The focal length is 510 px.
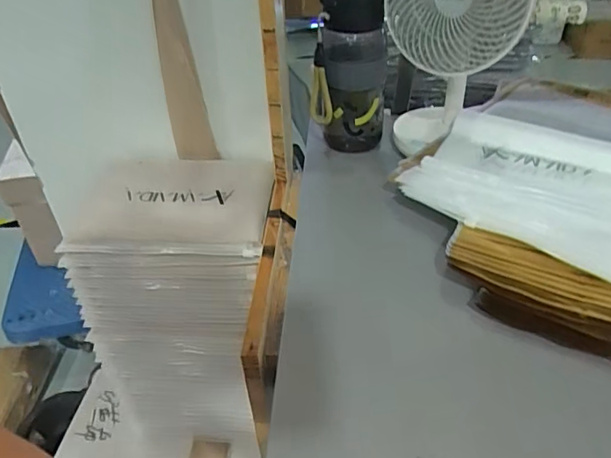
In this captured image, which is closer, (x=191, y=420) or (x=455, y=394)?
(x=455, y=394)

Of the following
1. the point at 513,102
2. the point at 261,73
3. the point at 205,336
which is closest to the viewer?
the point at 261,73

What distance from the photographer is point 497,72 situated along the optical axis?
1.00 metres

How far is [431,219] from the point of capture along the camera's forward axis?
539 mm

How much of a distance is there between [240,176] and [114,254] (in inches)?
6.74

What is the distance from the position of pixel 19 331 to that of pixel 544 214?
3.703 feet

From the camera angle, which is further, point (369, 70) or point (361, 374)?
point (369, 70)

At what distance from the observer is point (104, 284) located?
1.920 feet

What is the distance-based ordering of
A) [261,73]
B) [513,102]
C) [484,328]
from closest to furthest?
[484,328]
[261,73]
[513,102]

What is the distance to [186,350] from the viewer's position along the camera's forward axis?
2.106 feet

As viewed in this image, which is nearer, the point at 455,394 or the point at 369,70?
the point at 455,394

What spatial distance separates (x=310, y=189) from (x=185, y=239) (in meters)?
0.17

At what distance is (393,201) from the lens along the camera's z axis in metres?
0.59

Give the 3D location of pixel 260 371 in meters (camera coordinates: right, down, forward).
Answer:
(-0.039, 0.123, 0.440)

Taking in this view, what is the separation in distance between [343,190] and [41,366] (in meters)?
1.00

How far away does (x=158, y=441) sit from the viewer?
2.560 ft

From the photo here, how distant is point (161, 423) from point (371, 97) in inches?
21.85

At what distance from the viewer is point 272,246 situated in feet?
1.75

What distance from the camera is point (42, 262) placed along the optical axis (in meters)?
1.26

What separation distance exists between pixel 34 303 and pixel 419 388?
102.3 centimetres

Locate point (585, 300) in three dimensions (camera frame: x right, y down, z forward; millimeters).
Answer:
(240, 61, 419)

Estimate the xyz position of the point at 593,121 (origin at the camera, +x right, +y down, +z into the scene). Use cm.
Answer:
(37.5, -14.1, 64.2)

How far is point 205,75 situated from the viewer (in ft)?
2.13
